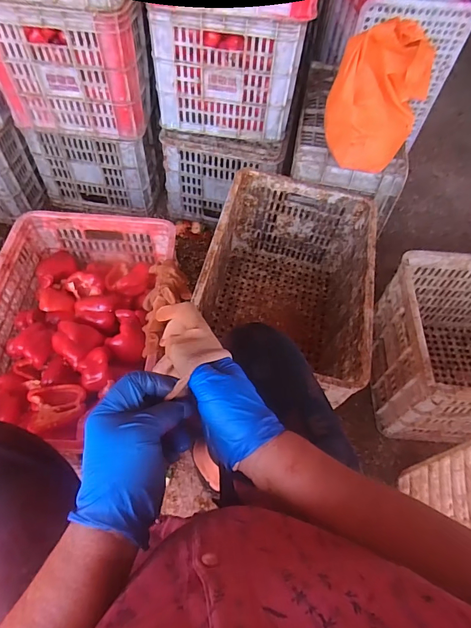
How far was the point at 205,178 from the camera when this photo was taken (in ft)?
3.656

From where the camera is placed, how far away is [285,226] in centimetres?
108.4

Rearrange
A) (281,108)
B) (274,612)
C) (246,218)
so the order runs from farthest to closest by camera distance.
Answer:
(246,218)
(281,108)
(274,612)

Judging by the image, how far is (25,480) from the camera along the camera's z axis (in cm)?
42.4

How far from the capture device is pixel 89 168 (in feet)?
3.723

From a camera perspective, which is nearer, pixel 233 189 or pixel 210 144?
pixel 233 189

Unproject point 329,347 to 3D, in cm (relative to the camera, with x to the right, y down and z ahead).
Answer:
(24.7, 8.8, 101.8)

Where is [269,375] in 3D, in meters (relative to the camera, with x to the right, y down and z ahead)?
(0.044, 0.080, 0.502)

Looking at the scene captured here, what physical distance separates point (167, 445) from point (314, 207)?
816mm

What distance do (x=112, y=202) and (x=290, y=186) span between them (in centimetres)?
59.3

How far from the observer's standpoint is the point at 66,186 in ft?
3.963

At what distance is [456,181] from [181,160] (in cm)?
104.4

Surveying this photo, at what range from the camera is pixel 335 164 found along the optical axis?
94.3 centimetres

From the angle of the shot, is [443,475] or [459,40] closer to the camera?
[443,475]

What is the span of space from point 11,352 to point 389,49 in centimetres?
97.2

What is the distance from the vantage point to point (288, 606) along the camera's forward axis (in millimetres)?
209

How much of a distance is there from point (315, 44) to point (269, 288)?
1.039 m

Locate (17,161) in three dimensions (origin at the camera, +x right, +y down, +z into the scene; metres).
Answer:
(-0.641, -0.447, 1.138)

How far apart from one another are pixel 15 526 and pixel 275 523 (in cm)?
28.9

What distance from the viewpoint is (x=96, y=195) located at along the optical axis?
48.17 inches

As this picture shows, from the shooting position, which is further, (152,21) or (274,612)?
(152,21)

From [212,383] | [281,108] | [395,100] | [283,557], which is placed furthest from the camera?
[281,108]

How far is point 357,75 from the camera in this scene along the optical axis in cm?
80.7
